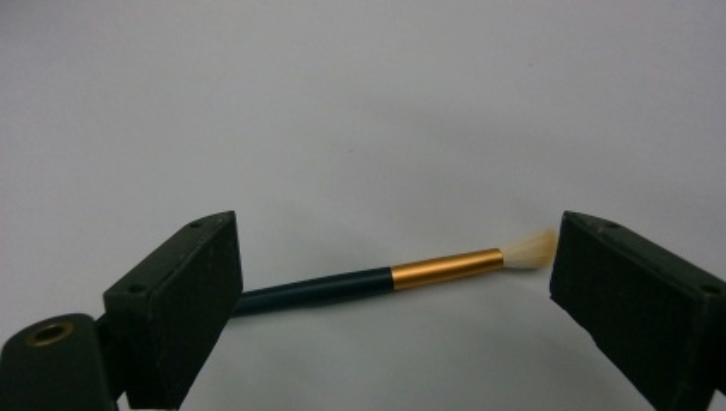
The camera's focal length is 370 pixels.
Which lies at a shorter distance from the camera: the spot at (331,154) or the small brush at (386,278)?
the small brush at (386,278)
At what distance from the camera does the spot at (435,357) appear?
approx. 10.7 cm
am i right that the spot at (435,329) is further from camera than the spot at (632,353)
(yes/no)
yes
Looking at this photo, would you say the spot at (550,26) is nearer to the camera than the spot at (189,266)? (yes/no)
no
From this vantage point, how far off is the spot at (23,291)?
approx. 12.4 cm
